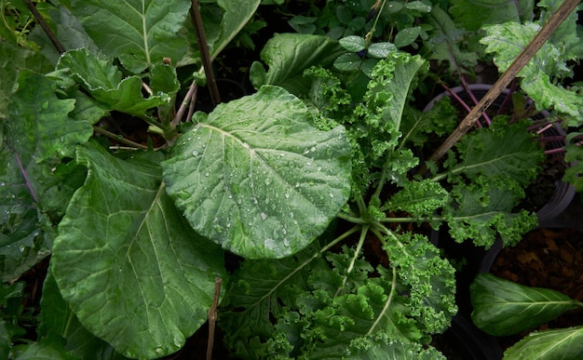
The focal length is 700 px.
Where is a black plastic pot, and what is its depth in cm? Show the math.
Position in the image: (554, 130)
Edge pixels: (472, 84), (569, 203)
Size in the image = sqrt((569 - 472)**2 + (203 - 84)**2) = 154 px
Physical size ~ 25.1 cm
Depth = focal length * physical size / size in the image = 700 * 25.1 / 154 = 114.1 cm
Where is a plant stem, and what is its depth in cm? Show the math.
Position in the image: (354, 258)
Edge pixels: (335, 296), (368, 225)
Size in the image = sqrt((368 - 335)**2 + (296 - 225)**2) = 78 px
Physical size ~ 11.9 cm
Depth = focal length * physical size / size in the image = 700 * 11.9 / 78 = 106.8 cm
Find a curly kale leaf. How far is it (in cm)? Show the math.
Position in the image: (496, 153)
Edge pixels: (448, 158), (541, 150)
Size in the image = sqrt((541 - 448)**2 + (158 - 150)**2) = 93 px
Physical size ~ 14.4 cm
Depth = focal length * physical size / size in the image = 700 * 14.4 / 93 = 108.4 cm
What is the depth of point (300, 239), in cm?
83.9
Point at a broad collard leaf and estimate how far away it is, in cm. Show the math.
Position in the image: (259, 175)
Edge pixels: (164, 175), (348, 175)
Size in the image = 348 - 164 = 184 px
Physical size ~ 22.8 cm
Depth = focal length * physical size / size in the image = 700 * 22.8 / 184 = 86.7 cm
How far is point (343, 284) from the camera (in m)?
0.972
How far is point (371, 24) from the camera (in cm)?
104.2
